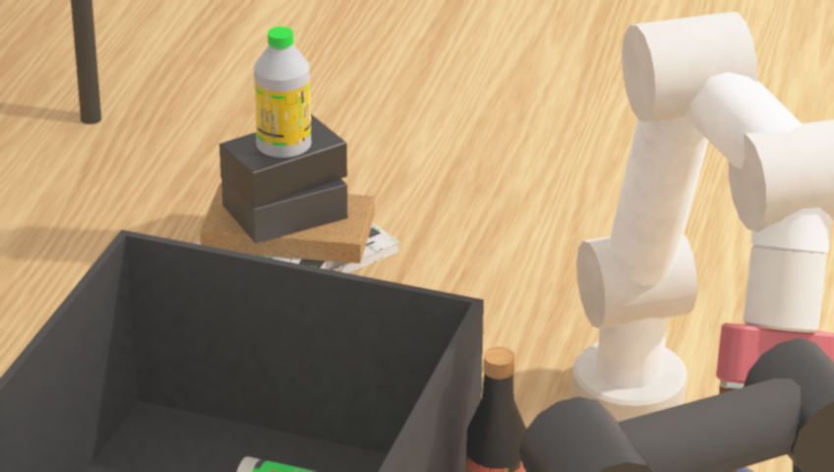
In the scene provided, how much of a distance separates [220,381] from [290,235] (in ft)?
0.947

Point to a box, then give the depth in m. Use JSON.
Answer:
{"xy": [282, 173], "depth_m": 2.722}

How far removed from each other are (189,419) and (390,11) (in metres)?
0.987

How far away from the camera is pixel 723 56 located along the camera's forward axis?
7.320ft

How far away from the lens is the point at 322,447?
8.255 feet

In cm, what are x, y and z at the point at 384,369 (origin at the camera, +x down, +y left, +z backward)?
(13.9, 3.4, -244.8)

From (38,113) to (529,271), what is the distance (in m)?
0.737

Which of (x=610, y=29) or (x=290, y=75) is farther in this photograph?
(x=610, y=29)

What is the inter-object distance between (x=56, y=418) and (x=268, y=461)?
221mm

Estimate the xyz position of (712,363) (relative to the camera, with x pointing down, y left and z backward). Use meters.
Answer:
(0.144, -0.334, -2.654)

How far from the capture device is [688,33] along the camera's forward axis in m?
2.234

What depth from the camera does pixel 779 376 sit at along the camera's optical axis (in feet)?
6.138

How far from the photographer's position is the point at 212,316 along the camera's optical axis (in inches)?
97.85

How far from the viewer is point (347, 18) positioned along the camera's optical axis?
3.349 metres

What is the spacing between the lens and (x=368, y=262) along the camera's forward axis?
281.9cm

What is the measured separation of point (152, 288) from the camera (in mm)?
2492

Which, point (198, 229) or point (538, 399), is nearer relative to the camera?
point (538, 399)

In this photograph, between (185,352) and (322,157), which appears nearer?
(185,352)
